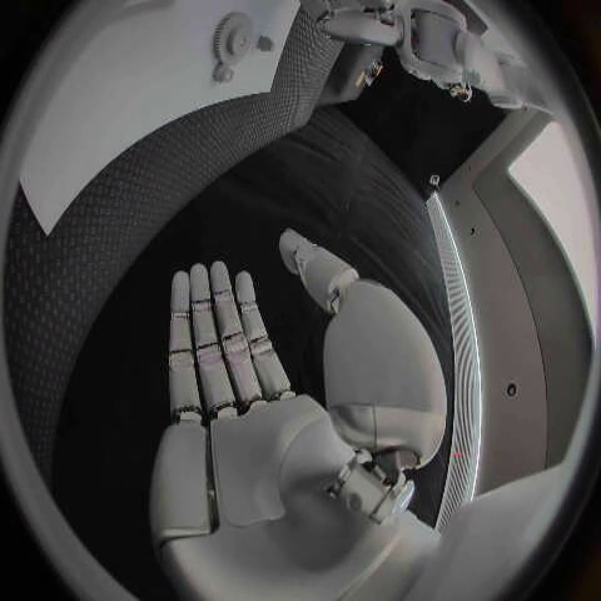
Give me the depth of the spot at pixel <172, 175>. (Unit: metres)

approximately 0.175 metres

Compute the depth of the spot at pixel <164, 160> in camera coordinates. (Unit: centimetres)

approximately 14.7 centimetres

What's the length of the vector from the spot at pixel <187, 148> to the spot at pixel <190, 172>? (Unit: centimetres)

approximately 4.1 centimetres

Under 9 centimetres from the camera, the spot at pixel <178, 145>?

no

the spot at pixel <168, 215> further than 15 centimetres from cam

yes

